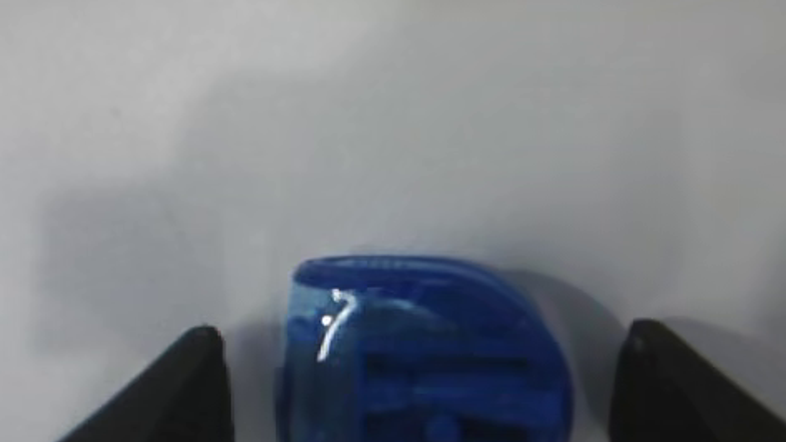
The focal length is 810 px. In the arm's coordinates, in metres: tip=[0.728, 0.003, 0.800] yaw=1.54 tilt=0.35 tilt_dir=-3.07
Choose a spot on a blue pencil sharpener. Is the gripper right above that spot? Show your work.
Blue pencil sharpener: pixel (426, 416)
Going straight down, the gripper lands at: (416, 346)
Offset right in the picture ≈ 0.001 m
Offset up in the picture ≈ -0.006 m
Picture right, in the arm's axes = (cos(yaw), sin(yaw)) = (cos(1.54), sin(1.54)) = (0.031, 1.000)
Picture up, in the arm's axes = (-sin(yaw), cos(yaw)) = (-1.000, 0.031)
Move = offset right · picture right + offset up · picture up = 0.001 · (0.031, 1.000) + (-0.006) · (-1.000, 0.031) = (0.006, 0.001) m
New position = tip + move = (0.728, 0.003) + (0.006, 0.001) = (0.734, 0.004) m
Length of the move = √(0.006² + 0.001²) = 0.006 m
Lined up (within 0.02 m)? 0.006 < 0.02, so yes
